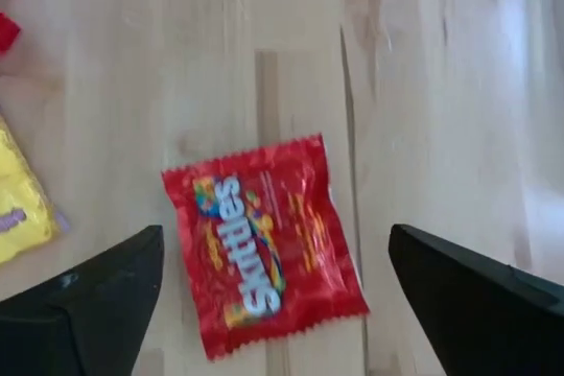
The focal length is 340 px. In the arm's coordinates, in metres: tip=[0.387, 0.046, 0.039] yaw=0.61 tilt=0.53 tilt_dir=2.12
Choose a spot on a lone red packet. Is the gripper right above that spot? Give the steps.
Lone red packet: at (262, 245)
Where the gripper would land: (276, 244)
Gap right in the picture ≈ -0.006 m
Gap up in the picture ≈ 0.000 m
Picture right, in the arm's axes = (cos(yaw), sin(yaw)) = (cos(0.61), sin(0.61)) = (0.820, 0.573)
Picture up, in the arm's axes = (-sin(yaw), cos(yaw)) = (-0.573, 0.820)
Move = gap right × picture right + gap up × picture up = -0.006 × (0.820, 0.573) + 0.000 × (-0.573, 0.820) = (-0.005, -0.003) m
Goal = tip + move = (0.387, 0.046) + (-0.005, -0.003) = (0.382, 0.043) m
Length of the move = √((-0.005)² + (-0.003)²) = 0.006 m
Lined up (within 0.02 m)? 0.006 < 0.02, so yes
